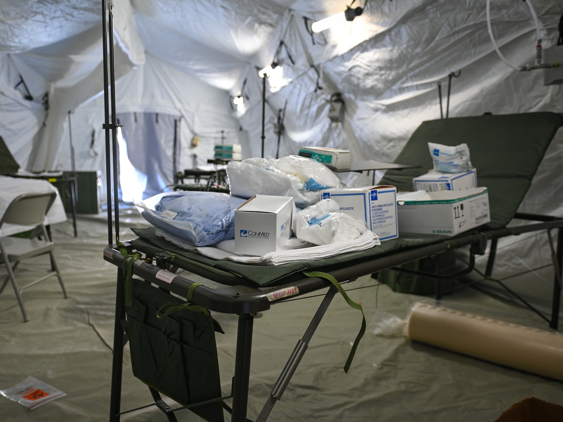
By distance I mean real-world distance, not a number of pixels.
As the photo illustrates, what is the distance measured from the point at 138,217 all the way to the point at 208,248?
455 cm

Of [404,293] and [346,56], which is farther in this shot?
[346,56]

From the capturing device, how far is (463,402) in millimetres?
1366

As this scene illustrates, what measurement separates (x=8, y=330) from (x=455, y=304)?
2449mm

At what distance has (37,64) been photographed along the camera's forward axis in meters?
4.50

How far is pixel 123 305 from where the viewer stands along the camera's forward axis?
1052mm

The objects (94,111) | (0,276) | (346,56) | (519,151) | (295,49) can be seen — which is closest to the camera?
(519,151)

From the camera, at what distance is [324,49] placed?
3300 mm

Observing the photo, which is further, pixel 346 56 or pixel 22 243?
pixel 346 56

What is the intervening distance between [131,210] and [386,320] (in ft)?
16.0

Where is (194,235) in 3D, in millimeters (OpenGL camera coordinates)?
(-225, -64, -944)

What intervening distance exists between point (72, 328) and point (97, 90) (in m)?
3.73

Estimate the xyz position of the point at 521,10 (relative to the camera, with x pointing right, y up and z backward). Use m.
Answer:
(1.20, 1.00, -1.88)

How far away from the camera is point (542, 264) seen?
86.5 inches

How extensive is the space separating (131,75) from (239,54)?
2.16 m

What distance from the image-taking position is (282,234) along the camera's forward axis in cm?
89

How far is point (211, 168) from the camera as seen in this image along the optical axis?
4.87m

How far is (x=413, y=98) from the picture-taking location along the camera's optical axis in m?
2.71

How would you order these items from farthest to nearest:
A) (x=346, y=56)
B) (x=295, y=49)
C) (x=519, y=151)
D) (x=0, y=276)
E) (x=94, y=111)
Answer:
(x=94, y=111) > (x=295, y=49) > (x=346, y=56) > (x=0, y=276) > (x=519, y=151)

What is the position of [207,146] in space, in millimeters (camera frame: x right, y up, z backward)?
(-1352, 1177, -6717)

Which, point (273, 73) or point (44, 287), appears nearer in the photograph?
point (44, 287)

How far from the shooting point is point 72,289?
2.43m

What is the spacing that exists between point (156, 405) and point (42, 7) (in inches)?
136
